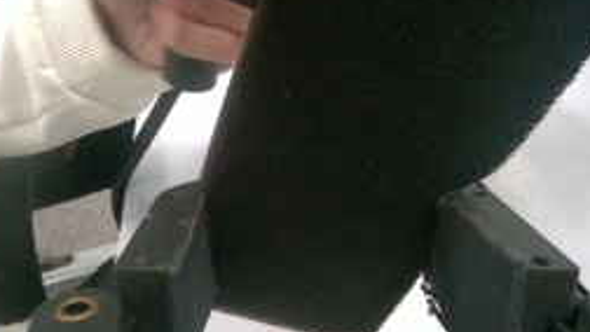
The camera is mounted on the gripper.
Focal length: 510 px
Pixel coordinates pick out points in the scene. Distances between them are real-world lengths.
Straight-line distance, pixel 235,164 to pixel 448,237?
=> approx 1.5 inches
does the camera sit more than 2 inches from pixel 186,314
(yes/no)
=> Yes
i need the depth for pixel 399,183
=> Estimated at 3.5 inches.
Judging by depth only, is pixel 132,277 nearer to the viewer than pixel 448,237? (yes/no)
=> Yes
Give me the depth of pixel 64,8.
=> 9.2 inches from the camera.
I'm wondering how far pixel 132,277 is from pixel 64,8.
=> Best guess: 8.1 inches.
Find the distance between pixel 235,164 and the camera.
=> That's 3.5 inches.
